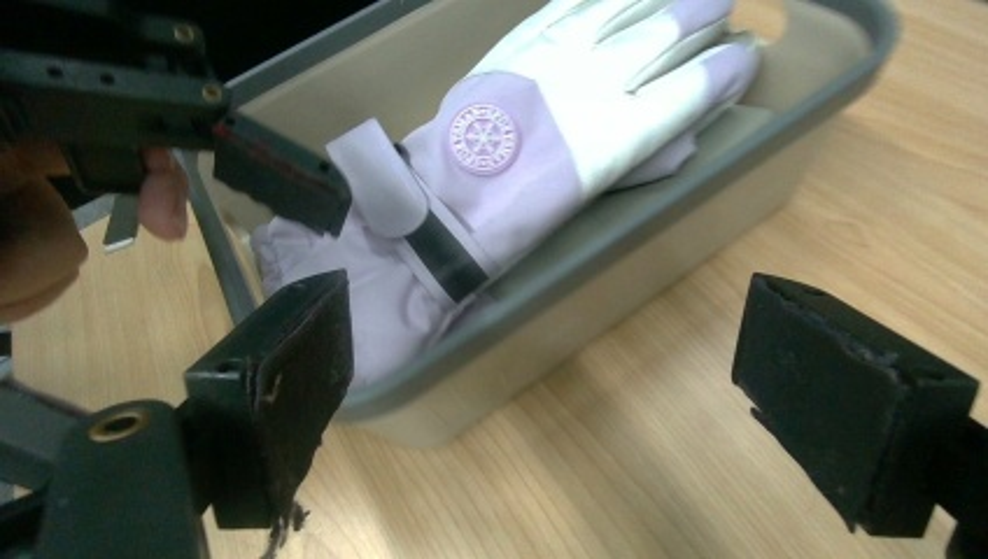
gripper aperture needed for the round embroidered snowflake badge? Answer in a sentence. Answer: The breadth of the round embroidered snowflake badge is about 2.8 cm.
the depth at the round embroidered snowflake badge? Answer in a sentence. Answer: The photo places the round embroidered snowflake badge at a depth of 20.9 cm.
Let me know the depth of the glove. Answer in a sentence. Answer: In this image, the depth of the glove is roughly 20.5 cm.
